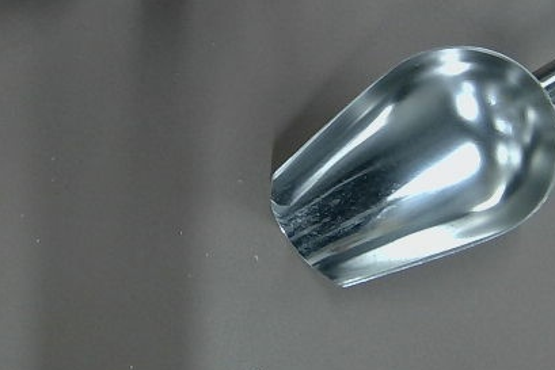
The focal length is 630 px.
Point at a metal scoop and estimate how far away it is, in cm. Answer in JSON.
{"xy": [443, 156], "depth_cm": 32.0}
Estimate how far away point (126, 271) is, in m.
0.347
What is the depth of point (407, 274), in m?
0.341
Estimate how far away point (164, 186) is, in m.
0.347
